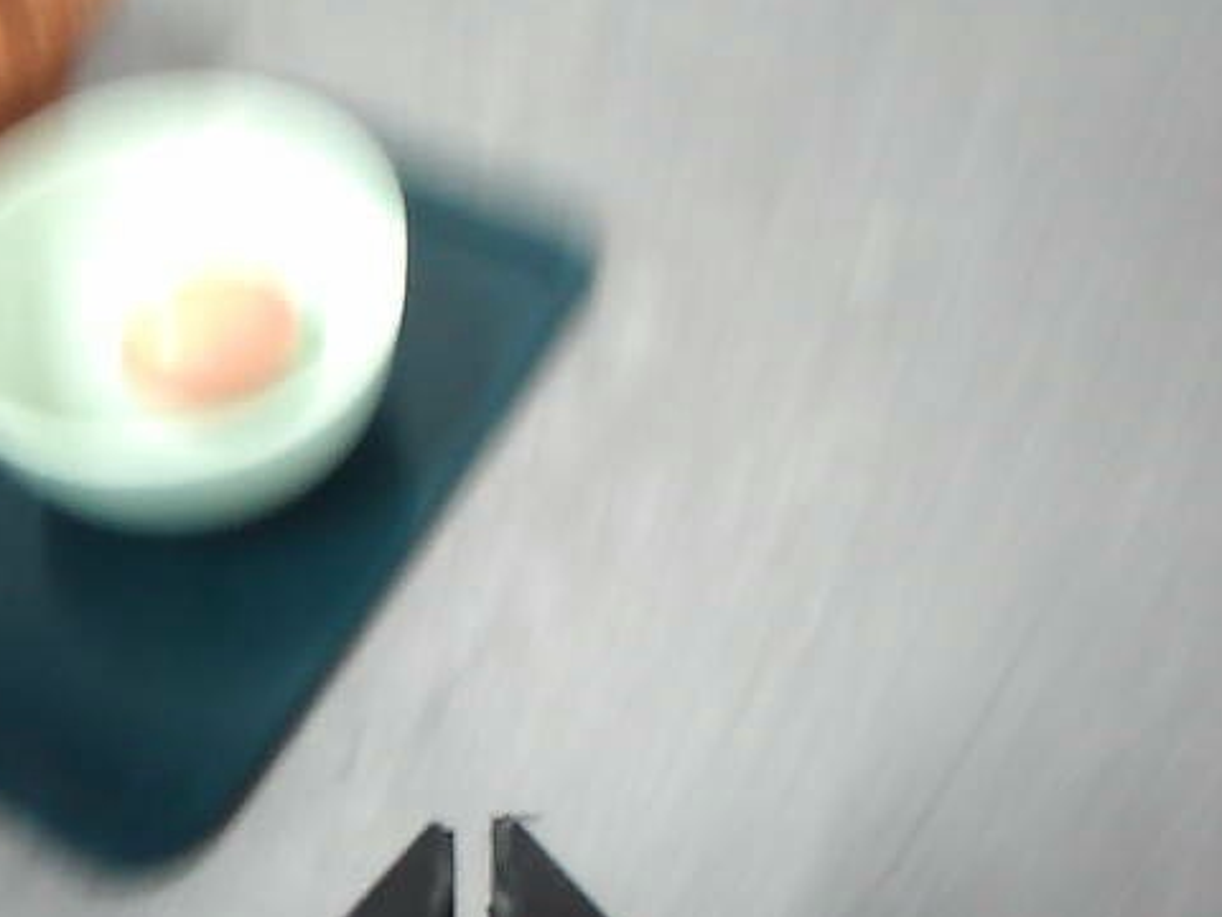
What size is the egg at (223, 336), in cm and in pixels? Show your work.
Real span: about 5.8 cm
Edges: (126, 361), (297, 318)
Span in pixels = sqrt((297 - 126)^2 + (361 - 318)^2) = 176 px
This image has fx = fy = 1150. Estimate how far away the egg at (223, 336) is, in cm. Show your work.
Depth = focal length * real span / span in pixels = 1150 * 5.8 / 176 = 37.9 cm
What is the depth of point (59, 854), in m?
0.30
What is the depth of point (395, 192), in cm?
44.1
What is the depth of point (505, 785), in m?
0.31
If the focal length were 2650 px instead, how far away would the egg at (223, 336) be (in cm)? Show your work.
Depth = focal length * real span / span in pixels = 2650 * 5.8 / 176 = 87.3 cm
